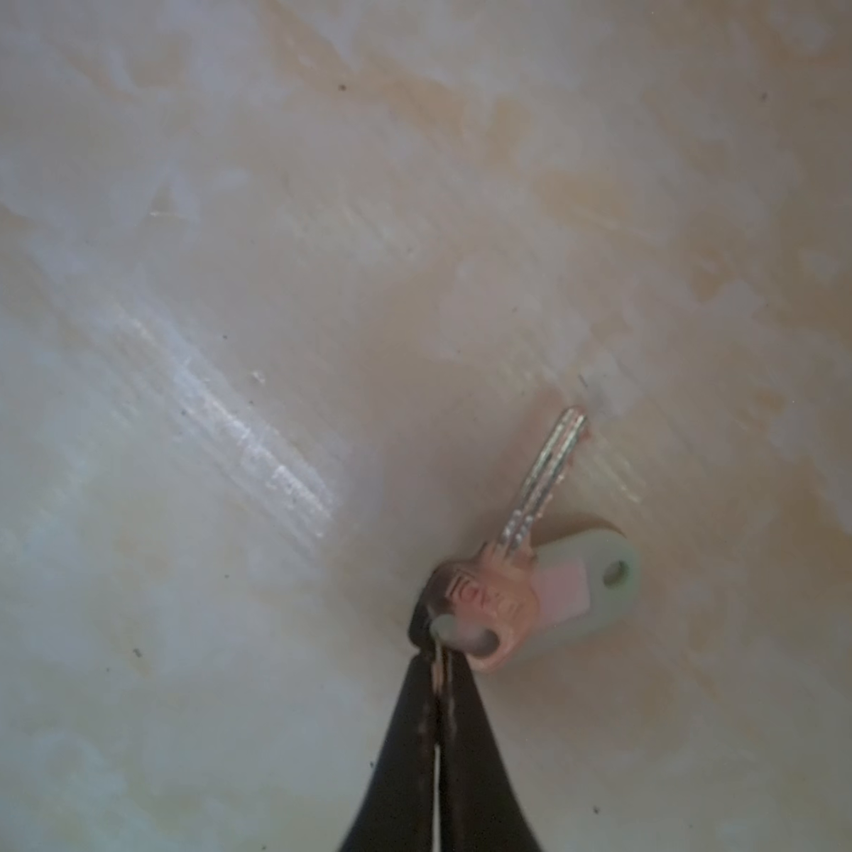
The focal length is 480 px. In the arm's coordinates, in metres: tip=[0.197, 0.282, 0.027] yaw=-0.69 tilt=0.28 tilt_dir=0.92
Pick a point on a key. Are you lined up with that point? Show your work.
Key: at (478, 593)
Spot straight below the gripper: (435, 672)
Offset right in the image ~ 0.009 m
Offset up in the image ~ 0.015 m
Image right, in the arm's axes = (cos(yaw), sin(yaw)) = (cos(-0.69), sin(-0.69)) = (0.771, -0.637)
Image up, in the arm's axes = (-sin(yaw), cos(yaw)) = (0.637, 0.771)
Move = offset right * image right + offset up * image up = 0.009 * (0.771, -0.637) + 0.015 * (0.637, 0.771) = (0.016, 0.006) m
New position = tip + move = (0.197, 0.282) + (0.016, 0.006) = (0.213, 0.288) m
Length of the move = sqrt(0.016**2 + 0.006**2) = 0.017 m
Lined up (within 0.02 m)? 0.017 < 0.02, so yes
